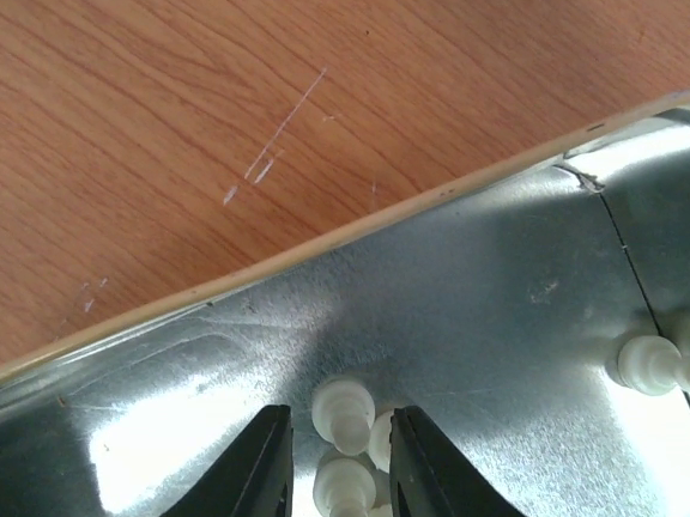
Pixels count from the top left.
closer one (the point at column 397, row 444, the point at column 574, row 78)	the point at column 397, row 444
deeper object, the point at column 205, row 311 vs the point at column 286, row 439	the point at column 205, row 311
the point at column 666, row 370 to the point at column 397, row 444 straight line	3 in
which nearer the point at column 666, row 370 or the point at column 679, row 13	the point at column 666, row 370
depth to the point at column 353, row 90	5 in
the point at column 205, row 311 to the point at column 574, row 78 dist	5 in
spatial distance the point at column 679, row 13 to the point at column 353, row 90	4 in
